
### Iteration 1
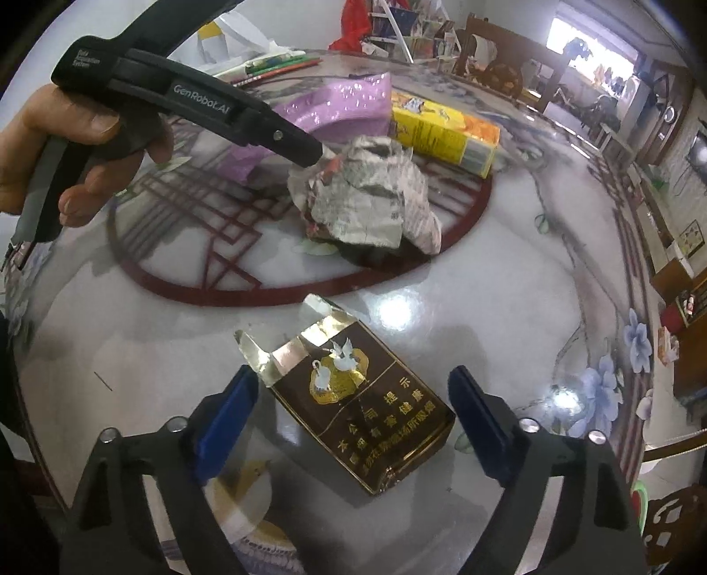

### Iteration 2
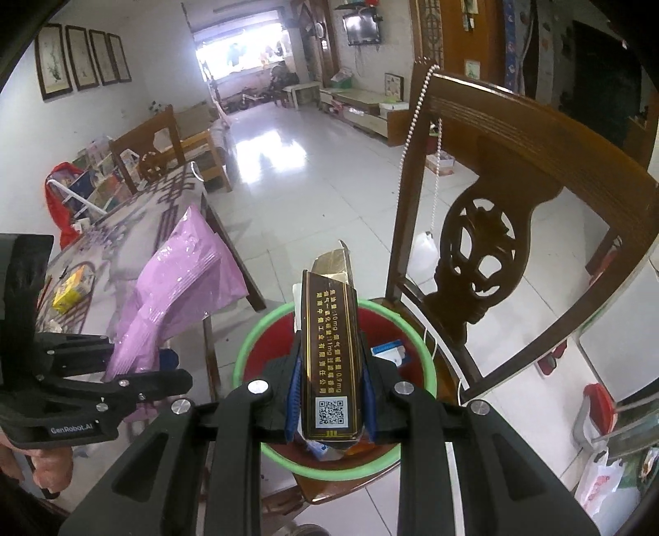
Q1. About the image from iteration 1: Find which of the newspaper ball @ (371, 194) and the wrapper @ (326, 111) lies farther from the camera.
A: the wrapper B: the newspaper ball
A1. A


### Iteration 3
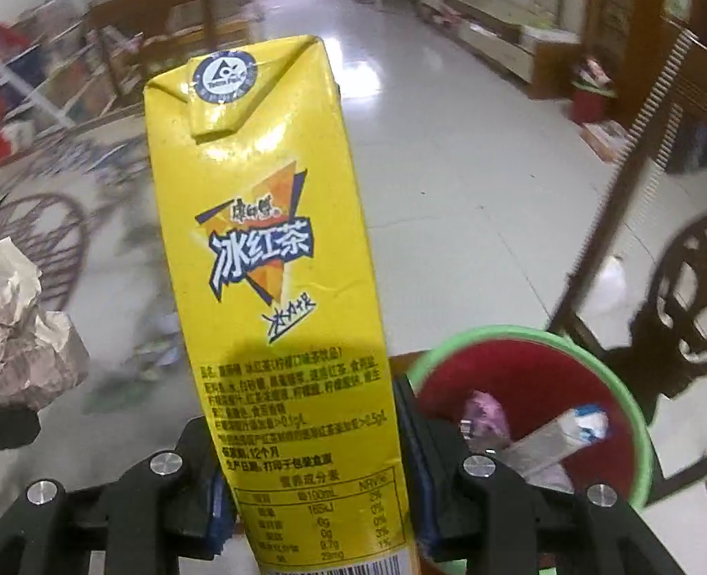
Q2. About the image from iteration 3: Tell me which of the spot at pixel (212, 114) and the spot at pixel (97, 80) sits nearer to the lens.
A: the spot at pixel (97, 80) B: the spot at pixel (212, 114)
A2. B

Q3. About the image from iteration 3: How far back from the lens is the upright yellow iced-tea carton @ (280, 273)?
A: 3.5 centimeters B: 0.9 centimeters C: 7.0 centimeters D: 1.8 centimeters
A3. C

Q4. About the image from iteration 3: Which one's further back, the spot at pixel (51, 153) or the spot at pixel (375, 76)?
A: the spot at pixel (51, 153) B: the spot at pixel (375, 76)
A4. B

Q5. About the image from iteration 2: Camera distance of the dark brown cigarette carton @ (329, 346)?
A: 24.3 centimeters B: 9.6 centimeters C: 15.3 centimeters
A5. B

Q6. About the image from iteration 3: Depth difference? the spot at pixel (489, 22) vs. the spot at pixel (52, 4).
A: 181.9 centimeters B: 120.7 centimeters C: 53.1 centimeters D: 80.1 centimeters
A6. B

